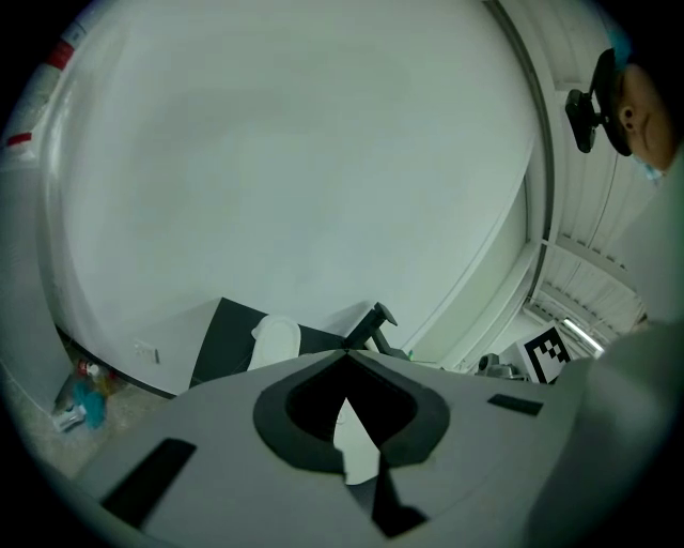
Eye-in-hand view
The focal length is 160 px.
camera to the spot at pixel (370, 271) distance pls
Roughly 43.9 centimetres

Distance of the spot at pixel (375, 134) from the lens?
Roughly 27.7 centimetres

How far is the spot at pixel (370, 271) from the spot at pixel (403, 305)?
Roughly 23.2 centimetres

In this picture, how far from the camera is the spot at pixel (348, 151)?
Roughly 28.0 centimetres

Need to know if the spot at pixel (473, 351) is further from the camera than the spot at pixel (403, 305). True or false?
True

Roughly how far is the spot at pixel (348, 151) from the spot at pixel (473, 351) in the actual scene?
Roughly 248.7 centimetres

